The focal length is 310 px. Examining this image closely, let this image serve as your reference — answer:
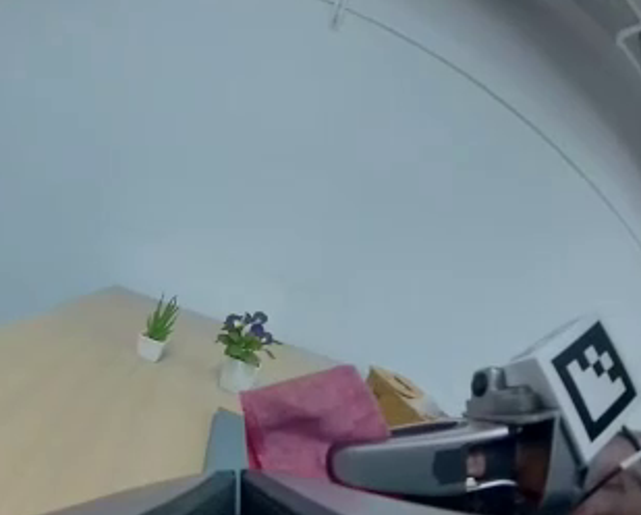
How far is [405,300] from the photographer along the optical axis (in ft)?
4.333

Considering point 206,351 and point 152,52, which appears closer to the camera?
point 206,351

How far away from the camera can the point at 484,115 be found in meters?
1.438

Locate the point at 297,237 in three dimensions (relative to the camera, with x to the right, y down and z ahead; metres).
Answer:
(-0.084, -0.076, 1.205)

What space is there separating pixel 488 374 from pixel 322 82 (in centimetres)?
129.4

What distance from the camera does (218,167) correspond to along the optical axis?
3.713 feet

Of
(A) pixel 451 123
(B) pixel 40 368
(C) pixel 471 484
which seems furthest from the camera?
(A) pixel 451 123

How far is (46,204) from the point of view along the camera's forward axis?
37.27 inches

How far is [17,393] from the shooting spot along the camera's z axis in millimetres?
242

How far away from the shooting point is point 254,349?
539 mm

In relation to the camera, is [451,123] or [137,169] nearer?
[137,169]

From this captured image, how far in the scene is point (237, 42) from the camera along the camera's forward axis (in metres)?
1.154

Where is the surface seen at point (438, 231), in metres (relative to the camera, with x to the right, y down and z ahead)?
(0.498, -0.114, 1.362)

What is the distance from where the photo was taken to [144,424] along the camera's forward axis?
325 mm

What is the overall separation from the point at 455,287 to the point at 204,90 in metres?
1.305

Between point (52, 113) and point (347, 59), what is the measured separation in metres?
1.237

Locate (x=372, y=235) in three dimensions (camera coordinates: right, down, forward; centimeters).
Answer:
(20.5, -8.7, 128.3)

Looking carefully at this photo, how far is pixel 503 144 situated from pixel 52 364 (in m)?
1.835

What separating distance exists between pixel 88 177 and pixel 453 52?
1696mm

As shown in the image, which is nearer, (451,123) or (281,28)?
(281,28)

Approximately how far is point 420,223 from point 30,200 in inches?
63.53

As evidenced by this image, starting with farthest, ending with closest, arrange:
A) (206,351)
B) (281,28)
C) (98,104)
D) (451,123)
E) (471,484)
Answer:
1. (451,123)
2. (281,28)
3. (98,104)
4. (206,351)
5. (471,484)

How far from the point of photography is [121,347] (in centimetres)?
51.2
